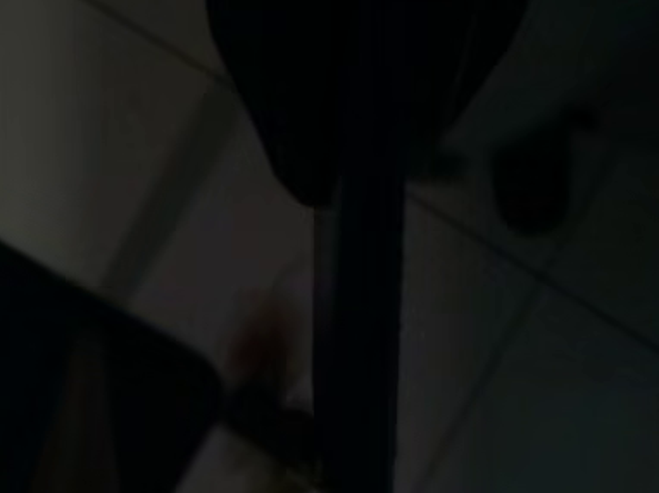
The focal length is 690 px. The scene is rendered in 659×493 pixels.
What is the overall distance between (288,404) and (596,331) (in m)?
0.310

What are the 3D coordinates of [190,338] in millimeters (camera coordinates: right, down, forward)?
(-132, 87, 641)

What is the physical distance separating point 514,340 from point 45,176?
1.559ft

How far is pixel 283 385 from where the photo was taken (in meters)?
0.652

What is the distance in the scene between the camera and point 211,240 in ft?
2.111

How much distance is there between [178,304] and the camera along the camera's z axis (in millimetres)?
641

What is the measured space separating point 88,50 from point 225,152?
0.158 metres

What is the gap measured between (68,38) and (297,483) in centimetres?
47.3

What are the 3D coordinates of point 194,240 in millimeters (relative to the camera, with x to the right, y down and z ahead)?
(-128, -6, 642)

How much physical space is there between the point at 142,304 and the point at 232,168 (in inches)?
6.05

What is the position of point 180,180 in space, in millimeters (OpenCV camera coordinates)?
(-141, -62, 640)

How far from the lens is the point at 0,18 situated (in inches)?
24.44

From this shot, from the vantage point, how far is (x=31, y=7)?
0.625 meters

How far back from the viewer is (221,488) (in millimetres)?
650

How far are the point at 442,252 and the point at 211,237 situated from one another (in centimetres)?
22.2

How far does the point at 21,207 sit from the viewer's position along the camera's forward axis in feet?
2.041

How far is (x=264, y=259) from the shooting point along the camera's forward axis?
2.134 ft

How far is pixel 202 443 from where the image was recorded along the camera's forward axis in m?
0.645
